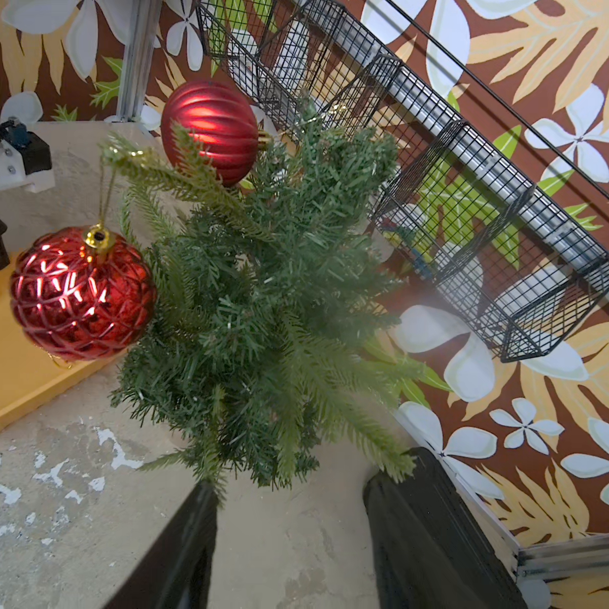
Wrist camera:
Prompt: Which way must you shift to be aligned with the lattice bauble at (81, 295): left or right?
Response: left

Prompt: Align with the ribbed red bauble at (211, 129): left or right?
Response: left

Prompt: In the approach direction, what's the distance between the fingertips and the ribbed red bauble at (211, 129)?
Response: 0.142 meters

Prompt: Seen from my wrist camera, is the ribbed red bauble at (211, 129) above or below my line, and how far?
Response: up: 0.084 meters

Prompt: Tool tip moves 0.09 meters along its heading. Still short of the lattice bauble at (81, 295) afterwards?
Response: no

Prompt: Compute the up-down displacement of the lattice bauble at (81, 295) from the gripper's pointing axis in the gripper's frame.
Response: up: 0.031 meters

